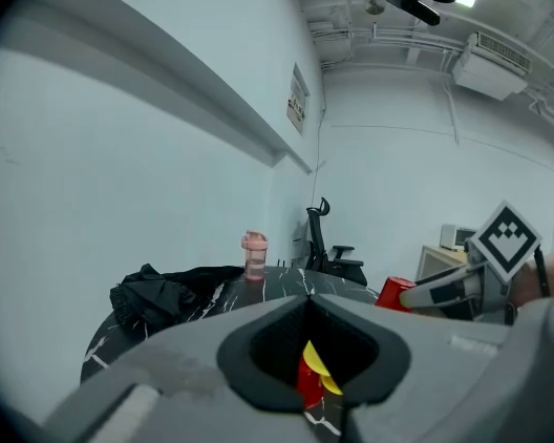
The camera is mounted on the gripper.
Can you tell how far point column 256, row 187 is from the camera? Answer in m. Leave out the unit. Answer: 1.104
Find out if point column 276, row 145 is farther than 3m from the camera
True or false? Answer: False
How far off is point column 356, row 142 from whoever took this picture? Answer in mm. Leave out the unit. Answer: 1573
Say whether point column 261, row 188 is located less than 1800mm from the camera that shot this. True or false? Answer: True
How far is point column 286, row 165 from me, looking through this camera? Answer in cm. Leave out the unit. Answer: 124.6
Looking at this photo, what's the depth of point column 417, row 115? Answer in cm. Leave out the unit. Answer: 120.7
